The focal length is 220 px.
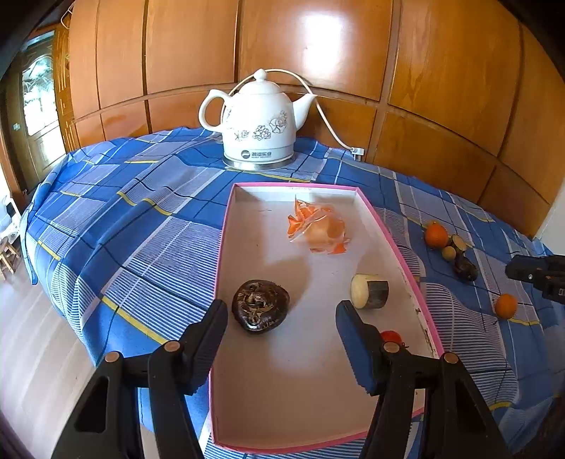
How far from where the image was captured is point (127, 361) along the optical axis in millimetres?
61

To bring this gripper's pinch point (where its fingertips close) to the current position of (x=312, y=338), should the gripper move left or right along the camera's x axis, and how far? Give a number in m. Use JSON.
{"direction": "right", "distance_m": 0.028}

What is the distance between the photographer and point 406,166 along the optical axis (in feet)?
1.562

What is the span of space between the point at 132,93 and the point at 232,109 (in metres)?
0.595

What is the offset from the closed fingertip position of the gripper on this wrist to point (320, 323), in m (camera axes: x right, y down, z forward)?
(0.036, 0.034, 0.052)

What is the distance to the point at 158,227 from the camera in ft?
0.866

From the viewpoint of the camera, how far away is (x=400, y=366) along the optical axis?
0.061m

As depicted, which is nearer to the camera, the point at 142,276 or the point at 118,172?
the point at 142,276

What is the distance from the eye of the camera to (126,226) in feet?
0.783

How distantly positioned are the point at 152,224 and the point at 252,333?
0.211 meters

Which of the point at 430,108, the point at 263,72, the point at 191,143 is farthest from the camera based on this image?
the point at 191,143

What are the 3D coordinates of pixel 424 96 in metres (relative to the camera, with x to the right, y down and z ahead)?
(0.341, -0.356, 0.334)

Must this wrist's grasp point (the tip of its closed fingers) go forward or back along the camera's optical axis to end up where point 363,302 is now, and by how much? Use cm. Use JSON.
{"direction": "forward", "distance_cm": 4.7}

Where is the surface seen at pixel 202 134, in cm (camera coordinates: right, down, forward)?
(-23.3, -33.5, 55.7)

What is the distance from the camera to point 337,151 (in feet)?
1.685

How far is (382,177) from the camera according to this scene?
0.430 meters

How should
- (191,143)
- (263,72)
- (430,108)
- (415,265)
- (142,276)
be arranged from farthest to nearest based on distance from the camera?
(191,143) → (430,108) → (263,72) → (415,265) → (142,276)

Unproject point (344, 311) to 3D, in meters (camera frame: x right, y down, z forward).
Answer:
(0.032, 0.033, 0.103)

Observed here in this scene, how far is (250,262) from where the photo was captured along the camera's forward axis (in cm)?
22.7

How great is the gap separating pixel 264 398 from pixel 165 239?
21.3cm

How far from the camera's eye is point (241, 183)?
0.959ft

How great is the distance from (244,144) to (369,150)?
1.081 feet

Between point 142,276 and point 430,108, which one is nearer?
point 142,276

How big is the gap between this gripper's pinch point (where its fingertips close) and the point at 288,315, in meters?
0.063

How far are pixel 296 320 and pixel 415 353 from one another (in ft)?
0.395

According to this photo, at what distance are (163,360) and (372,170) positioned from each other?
0.513 m

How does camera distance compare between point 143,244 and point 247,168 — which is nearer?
point 143,244
